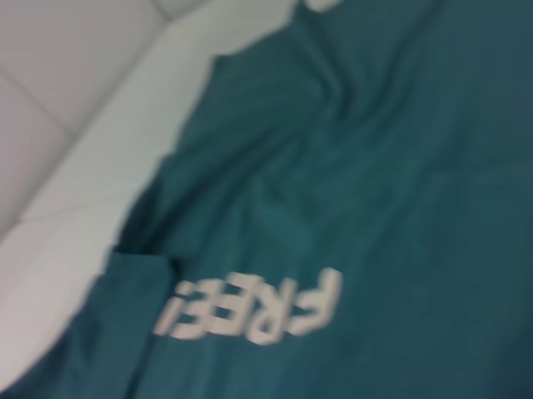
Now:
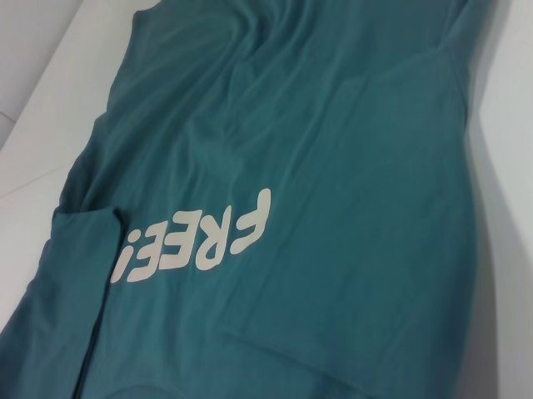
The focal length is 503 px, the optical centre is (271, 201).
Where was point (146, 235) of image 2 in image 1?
[198, 290]
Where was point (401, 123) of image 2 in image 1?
[496, 230]
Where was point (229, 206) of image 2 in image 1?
[290, 279]
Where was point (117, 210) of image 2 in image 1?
[173, 258]
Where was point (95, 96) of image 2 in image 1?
[162, 134]
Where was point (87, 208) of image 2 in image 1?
[142, 248]
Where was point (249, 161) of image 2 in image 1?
[317, 235]
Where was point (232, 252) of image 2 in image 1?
[289, 331]
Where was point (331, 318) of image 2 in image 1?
out of view
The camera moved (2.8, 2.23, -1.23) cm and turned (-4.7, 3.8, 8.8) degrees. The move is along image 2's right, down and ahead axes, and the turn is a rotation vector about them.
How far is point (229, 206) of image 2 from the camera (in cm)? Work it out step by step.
In image 1: (290, 279)
Lens distortion: small
Without the rotation = (290, 279) rotated by (4.7, -3.8, -8.8) degrees = (265, 236)
Disparity in x = 265 - 229 = 36 px
Pixels from centre = 265 - 271 = -6 px
Depth = (focal length × move right - pixels from centre × move ahead) / disparity = (503 × 2.8 - (-6) × (-1.23)) / 36 = (1408.4 - 7.38) / 36 = 1401.02 / 36 = 38.9 cm
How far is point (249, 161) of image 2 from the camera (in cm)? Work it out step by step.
In image 1: (317, 235)
Lens distortion: small
Without the rotation = (317, 235) rotated by (4.7, -3.8, -8.8) degrees = (285, 189)
Disparity in x = 285 - 249 = 36 px
Pixels from centre = 285 - 271 = 14 px
Depth = (focal length × move right - pixels from centre × move ahead) / disparity = (503 × 2.8 - 14 × (-1.23)) / 36 = (1408.4 - (-17.22)) / 36 = 1425.62 / 36 = 39.6 cm
